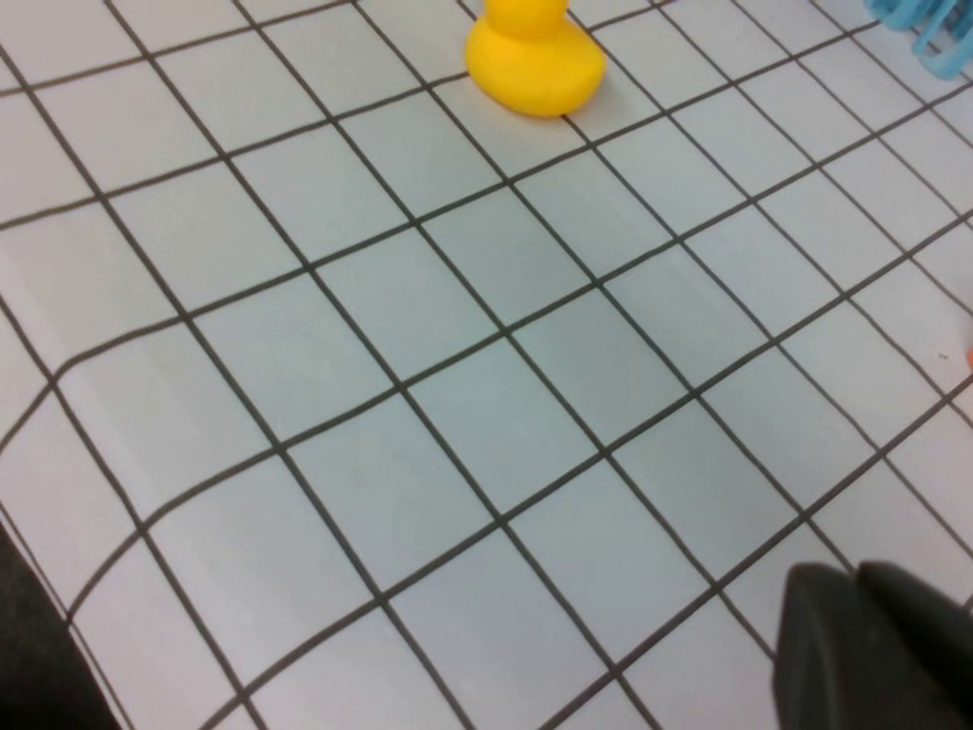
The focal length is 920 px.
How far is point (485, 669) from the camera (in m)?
0.226
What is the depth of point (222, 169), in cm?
28.3
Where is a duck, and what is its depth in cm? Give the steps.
Pixel: (532, 60)
Edges: (465, 58), (604, 58)
Apparent span = 604 - 465 = 139 px
Actual span ≈ 4.9 cm
Depth = focal length · actual span / apparent span = 920 · 4.9 / 139 = 32.4 cm
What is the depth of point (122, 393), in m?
0.239
